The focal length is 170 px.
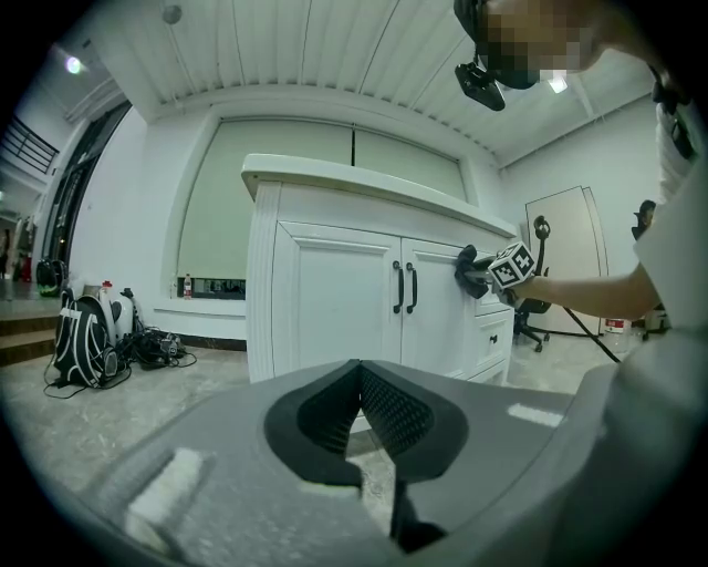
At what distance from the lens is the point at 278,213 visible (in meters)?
0.300

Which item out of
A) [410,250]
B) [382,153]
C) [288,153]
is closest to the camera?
[410,250]

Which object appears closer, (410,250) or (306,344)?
(306,344)

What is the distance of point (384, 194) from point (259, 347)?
418 millimetres

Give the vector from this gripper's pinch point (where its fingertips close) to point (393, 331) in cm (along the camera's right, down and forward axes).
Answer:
(7.8, 6.7, 26.1)

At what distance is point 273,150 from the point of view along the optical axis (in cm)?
139.1

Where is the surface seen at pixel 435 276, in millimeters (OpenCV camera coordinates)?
(213, -9, 424)

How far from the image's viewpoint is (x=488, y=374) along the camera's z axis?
48.5 centimetres

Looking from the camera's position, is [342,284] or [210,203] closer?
[342,284]

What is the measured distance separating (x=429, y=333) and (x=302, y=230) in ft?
1.293

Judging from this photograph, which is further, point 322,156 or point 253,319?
point 322,156

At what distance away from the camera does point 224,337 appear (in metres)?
1.049

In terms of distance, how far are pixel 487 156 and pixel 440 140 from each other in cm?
113.2

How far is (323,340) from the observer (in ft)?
1.050

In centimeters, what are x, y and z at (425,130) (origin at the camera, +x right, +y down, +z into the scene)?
(91.7, -198.2, 167.4)

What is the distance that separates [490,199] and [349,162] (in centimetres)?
215.1

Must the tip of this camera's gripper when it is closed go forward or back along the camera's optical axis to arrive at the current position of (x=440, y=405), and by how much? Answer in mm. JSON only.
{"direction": "back", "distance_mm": 56}

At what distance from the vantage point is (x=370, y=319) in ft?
1.165

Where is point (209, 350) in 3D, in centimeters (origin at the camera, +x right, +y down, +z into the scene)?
(-112.6, 54.7, 98.3)

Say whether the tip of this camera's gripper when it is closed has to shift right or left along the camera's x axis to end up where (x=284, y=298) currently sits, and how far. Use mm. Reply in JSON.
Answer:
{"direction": "left", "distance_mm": 141}

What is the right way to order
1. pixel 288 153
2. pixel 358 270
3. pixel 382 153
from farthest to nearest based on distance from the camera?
1. pixel 382 153
2. pixel 288 153
3. pixel 358 270

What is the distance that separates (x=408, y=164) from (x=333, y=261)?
2.158 m

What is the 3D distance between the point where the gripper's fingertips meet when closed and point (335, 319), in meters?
0.228

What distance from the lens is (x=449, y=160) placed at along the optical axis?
2.054m

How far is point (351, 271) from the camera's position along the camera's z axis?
13.74 inches

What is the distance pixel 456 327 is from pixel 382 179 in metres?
0.448

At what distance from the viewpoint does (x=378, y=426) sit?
0.080 meters
